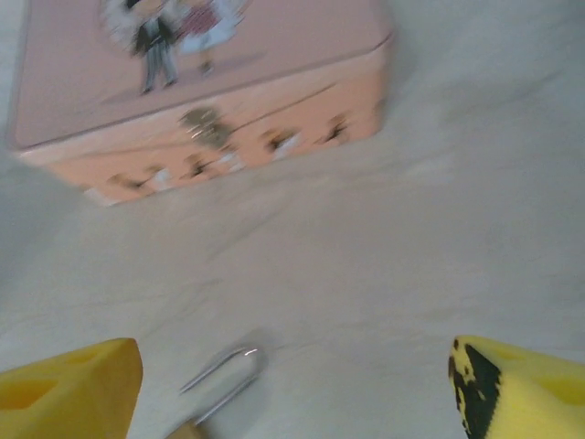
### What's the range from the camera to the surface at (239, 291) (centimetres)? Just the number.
25.0

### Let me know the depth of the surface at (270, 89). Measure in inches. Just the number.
8.2

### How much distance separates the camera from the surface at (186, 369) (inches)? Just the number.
9.3

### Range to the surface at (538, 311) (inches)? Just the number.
8.4

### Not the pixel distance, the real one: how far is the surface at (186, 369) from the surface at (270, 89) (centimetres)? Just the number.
18.7

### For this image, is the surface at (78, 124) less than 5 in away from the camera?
No.

